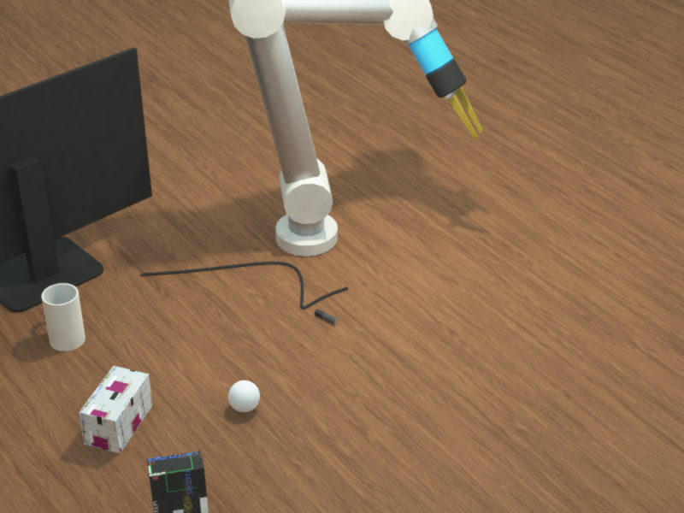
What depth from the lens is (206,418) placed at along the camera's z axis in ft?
7.481

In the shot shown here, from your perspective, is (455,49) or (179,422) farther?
(455,49)

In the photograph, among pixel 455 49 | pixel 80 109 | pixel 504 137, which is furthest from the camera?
pixel 455 49

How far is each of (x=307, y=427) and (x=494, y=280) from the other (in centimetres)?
57.2

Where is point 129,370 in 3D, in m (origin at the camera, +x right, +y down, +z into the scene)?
(-0.379, 0.204, 2.268)

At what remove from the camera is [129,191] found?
2.687 meters

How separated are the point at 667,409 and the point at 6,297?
1302 mm

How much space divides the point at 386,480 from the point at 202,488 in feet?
1.127

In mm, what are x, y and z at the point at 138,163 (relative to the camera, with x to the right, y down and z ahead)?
(-427, -195, 2671)

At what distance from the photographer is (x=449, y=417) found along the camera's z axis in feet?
7.485

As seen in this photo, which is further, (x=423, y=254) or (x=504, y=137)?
(x=504, y=137)

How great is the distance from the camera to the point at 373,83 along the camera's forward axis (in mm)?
3301

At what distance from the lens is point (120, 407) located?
2.191 m

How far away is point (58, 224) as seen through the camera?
8.515ft

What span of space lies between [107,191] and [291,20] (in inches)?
21.65

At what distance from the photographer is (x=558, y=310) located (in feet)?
8.304

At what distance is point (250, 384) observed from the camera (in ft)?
7.463

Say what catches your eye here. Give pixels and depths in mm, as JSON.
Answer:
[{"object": "ball", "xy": [244, 396], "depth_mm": 2257}, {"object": "monitor", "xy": [67, 172], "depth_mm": 2551}]
